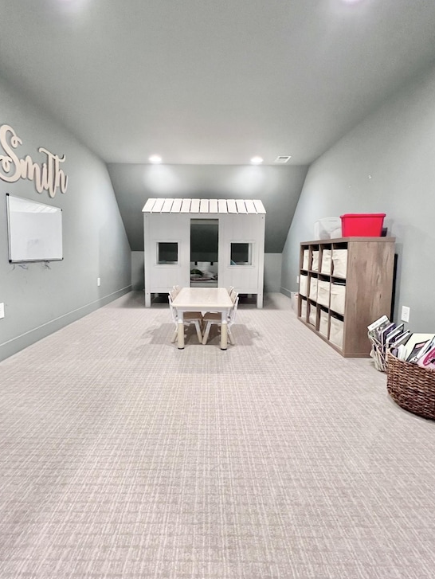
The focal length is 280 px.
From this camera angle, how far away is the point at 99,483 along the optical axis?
1500 mm

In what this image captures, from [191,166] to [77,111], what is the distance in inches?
111

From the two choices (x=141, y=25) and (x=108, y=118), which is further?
(x=108, y=118)

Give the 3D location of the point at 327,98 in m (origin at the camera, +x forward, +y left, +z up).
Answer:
(3.35, -1.35, 2.37)

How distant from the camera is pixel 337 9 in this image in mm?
2034

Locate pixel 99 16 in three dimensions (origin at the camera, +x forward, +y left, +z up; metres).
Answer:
(2.05, 0.95, 2.20)

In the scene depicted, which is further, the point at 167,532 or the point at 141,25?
the point at 141,25

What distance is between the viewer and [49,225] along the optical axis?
3736mm

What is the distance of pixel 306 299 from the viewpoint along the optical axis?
15.8ft

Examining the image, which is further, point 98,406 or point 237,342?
point 237,342

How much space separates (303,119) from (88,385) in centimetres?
433

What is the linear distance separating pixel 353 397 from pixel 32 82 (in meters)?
4.68

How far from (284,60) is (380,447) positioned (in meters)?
3.36

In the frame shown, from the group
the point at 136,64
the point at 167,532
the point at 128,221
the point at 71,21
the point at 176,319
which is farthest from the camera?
the point at 128,221

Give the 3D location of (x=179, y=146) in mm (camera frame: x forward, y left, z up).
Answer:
(4925, 709, 2651)

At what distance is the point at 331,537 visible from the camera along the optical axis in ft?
4.20

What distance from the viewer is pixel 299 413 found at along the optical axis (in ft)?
7.25

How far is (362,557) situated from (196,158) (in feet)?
19.4

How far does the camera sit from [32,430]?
1886mm

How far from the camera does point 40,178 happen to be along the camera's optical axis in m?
3.47

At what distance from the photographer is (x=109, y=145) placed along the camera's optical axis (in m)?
4.86

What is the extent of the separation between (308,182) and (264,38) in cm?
407

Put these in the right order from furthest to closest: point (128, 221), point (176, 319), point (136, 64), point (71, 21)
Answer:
1. point (128, 221)
2. point (176, 319)
3. point (136, 64)
4. point (71, 21)
